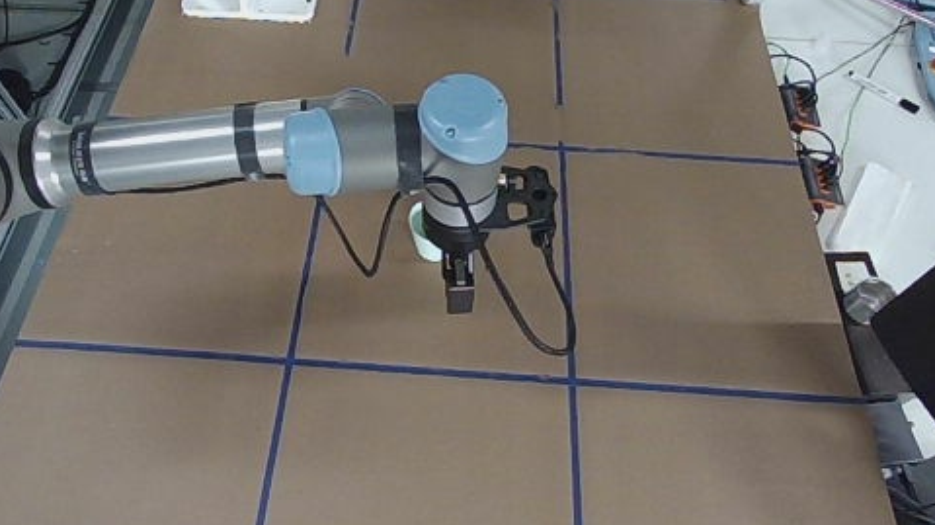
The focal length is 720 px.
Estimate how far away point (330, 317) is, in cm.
106.2
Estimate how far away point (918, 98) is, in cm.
143.2
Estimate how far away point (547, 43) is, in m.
1.380
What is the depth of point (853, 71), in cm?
147.2
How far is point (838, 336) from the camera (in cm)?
104.5
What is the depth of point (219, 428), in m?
0.971
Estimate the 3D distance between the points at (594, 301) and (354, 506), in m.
0.443
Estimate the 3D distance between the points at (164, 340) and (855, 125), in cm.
130.0
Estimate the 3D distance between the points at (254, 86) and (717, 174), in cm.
82.3
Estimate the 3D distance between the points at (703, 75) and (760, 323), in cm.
48.7
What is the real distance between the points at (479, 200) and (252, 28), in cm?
87.4
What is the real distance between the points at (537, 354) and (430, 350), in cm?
15.3
